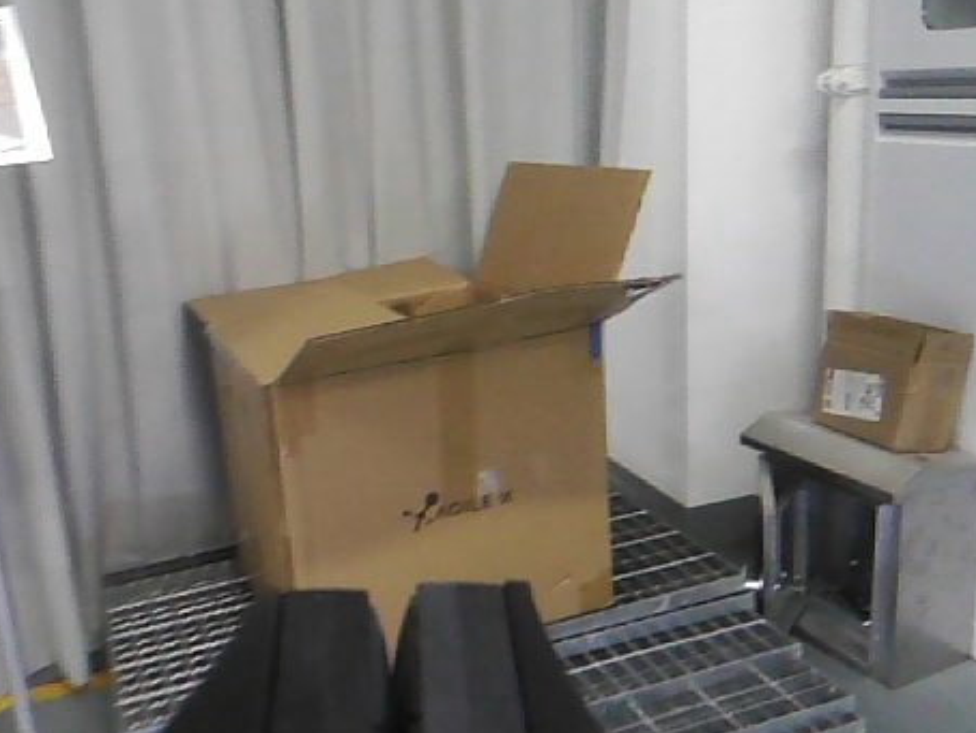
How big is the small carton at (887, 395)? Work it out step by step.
True span ~ 20.5 cm
Edges: (878, 445), (903, 320)
Apparent span = sqrt((903 - 878)**2 + (445 - 320)**2) = 127 px
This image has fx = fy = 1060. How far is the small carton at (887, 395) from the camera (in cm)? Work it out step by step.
Depth = focal length * true span / apparent span = 1060 * 20.5 / 127 = 171.1 cm
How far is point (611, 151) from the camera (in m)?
2.033
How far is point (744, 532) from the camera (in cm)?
202.5
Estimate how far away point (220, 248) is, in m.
1.947
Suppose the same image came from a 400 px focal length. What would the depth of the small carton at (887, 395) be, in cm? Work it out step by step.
Depth = focal length * true span / apparent span = 400 * 20.5 / 127 = 64.6 cm
